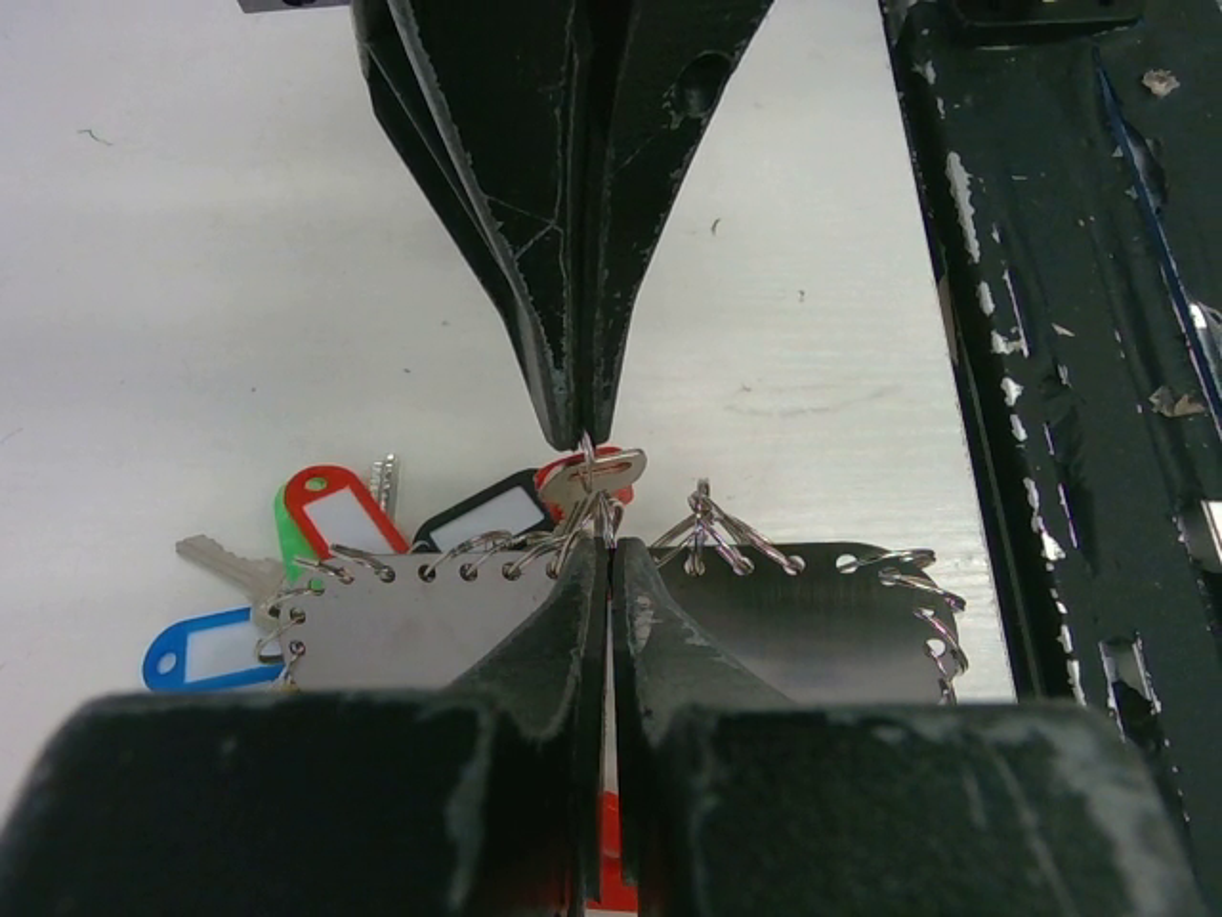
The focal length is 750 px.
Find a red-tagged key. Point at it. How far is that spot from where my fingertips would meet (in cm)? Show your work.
Where the fingertips would meet: at (610, 553), depth ≈ 14.9 cm
Red-tagged key: at (329, 501), depth ≈ 21.4 cm
Ahead = object depth − fingertip depth = 21.4 − 14.9 = 6.5 cm
Right of the fingertips ≈ -8.2 cm
Down from the fingertips ≈ -0.6 cm
Straight-line distance = √(ahead² + right² + down²) = √(6.5² + (-8.2)² + (-0.6)²) = 10.5 cm
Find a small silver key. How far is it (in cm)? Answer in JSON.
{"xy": [260, 577], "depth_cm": 21.2}
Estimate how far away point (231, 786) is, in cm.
3.1
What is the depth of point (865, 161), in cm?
26.5
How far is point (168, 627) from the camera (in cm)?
20.7
